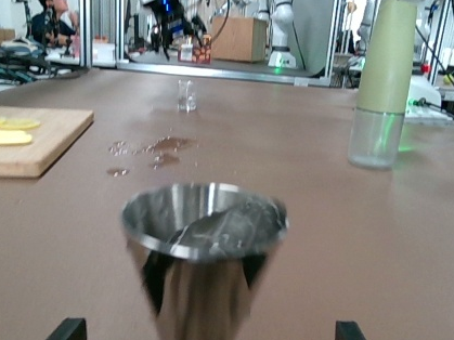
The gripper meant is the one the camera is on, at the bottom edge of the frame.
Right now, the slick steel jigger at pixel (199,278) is 0.056 m from the gripper tips.
